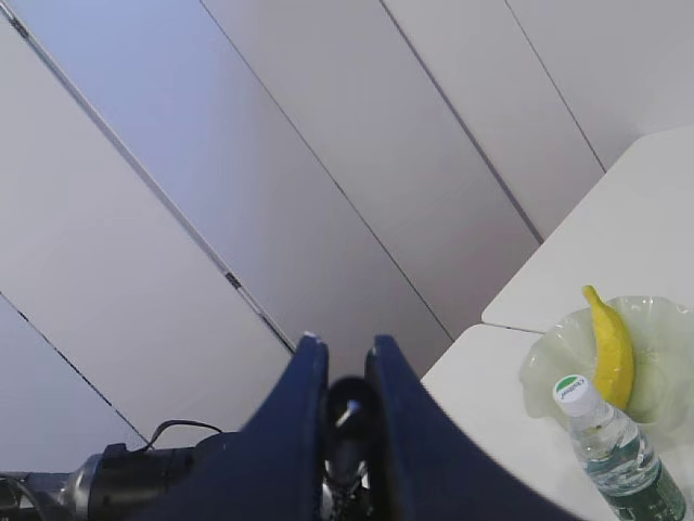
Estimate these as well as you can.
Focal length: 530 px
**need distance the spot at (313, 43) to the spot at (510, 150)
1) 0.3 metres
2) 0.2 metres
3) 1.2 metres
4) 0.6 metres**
4

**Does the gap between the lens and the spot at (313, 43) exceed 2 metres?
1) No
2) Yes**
1

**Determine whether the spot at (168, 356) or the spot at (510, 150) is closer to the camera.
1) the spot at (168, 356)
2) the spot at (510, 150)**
1

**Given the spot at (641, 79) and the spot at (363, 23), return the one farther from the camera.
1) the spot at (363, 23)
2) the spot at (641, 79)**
1

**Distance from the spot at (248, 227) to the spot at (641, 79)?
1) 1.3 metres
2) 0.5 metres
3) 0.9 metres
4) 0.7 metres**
3

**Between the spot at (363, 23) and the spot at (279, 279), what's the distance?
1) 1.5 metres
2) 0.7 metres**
2

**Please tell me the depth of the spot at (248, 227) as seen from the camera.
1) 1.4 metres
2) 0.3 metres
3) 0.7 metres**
1

